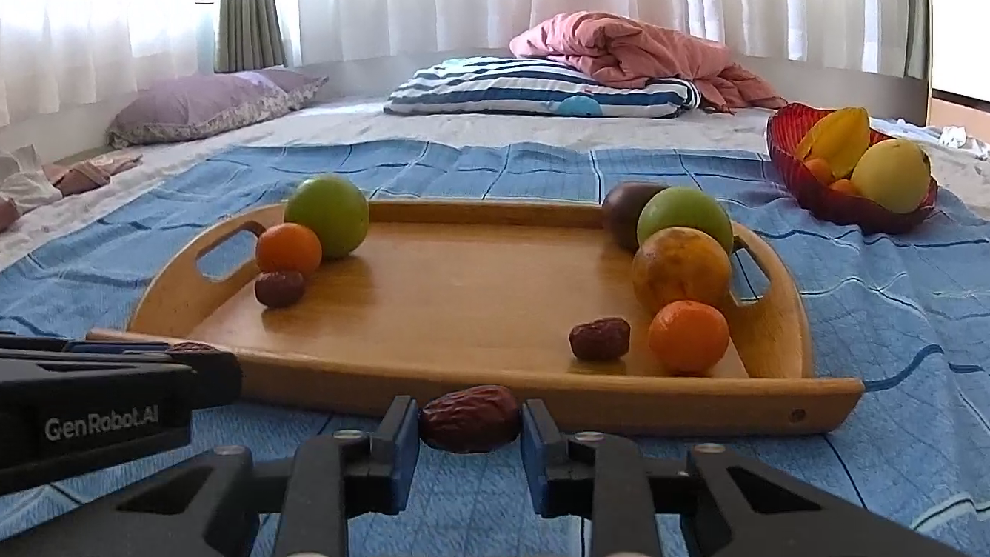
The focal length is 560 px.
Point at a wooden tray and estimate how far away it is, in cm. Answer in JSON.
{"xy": [453, 293], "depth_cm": 33.2}
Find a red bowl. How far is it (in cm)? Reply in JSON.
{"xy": [791, 123], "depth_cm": 55.5}
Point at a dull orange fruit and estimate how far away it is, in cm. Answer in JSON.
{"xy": [688, 333], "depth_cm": 23.1}
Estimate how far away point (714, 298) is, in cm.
26.2
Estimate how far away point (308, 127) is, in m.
1.175
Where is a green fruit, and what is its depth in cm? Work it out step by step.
Pixel: (326, 203)
Opposite edges: (300, 184), (362, 242)
Size in pixels = √((362 - 300)² + (242 - 184)²) = 85 px
True size ≈ 5.9 cm
Depth = focal length × true size / size in pixels = 560 × 5.9 / 85 = 38.9 cm
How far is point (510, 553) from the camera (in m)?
0.163
